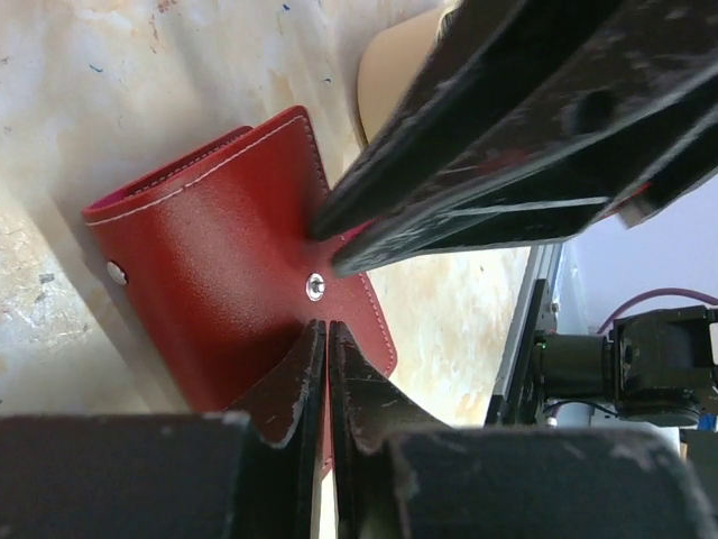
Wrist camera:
Input: For this image, determine the depth of the point at <118, 491>.
A: 3.2 cm B: 5.9 cm C: 10.9 cm
Output: A
Input: Distance of the point at <537, 378> from the lens?
A: 80.8 cm B: 45.3 cm
Output: B
Input: Can you tell how far the point at <195, 318> is from the camera?
A: 19.3 cm B: 11.7 cm
Output: B
Input: dist the point at <439, 277> to the point at <95, 380>?
A: 94.8 cm B: 11.1 cm C: 22.7 cm D: 46.4 cm
Output: C
Input: The point at <439, 277> or the point at <95, 380>: which one is nearer the camera?
A: the point at <439, 277> B: the point at <95, 380>
Output: B
Input: Tell me how far it is between the point at <195, 318> and the point at <118, 491>.
A: 8.8 cm B: 4.2 cm
Output: A
Input: the depth at the point at <454, 180>?
A: 11.8 cm B: 7.6 cm
Output: A
